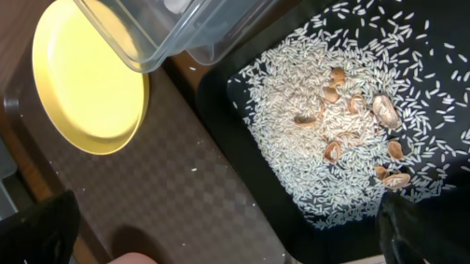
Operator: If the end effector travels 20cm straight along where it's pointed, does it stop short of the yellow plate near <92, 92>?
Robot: yes
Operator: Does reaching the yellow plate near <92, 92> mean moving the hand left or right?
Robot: left
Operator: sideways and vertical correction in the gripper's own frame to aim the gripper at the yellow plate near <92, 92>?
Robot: 16.4cm left; 6.8cm down
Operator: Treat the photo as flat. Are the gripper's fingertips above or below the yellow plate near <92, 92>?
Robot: below
